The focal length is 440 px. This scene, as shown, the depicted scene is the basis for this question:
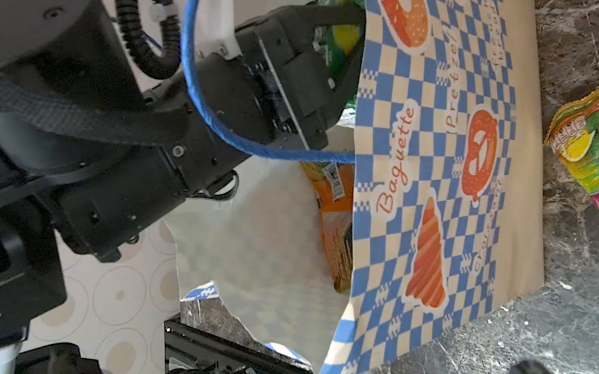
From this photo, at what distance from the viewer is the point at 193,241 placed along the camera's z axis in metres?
0.337

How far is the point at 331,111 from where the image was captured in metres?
0.221

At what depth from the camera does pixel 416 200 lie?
0.222 m

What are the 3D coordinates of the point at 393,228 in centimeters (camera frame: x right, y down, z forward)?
(4.5, 1.8, 21.1)

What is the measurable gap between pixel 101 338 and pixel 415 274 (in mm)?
792

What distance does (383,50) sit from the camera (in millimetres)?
194

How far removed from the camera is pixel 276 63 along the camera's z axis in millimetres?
197

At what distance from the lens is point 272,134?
23.1 cm

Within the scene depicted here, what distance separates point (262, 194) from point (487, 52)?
217 millimetres

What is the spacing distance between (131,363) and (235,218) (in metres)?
0.659

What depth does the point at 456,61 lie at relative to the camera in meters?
0.241

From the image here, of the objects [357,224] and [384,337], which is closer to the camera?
[357,224]

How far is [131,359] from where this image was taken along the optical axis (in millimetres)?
894

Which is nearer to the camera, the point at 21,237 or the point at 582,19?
the point at 21,237

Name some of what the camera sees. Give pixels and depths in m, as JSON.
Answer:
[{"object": "checkered paper bag", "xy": [434, 131], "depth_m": 0.229}]

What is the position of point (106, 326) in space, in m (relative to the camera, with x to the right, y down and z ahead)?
(-0.370, 0.246, 0.864)

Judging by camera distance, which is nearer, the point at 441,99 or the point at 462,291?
the point at 441,99

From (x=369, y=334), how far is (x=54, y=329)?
76.8 cm
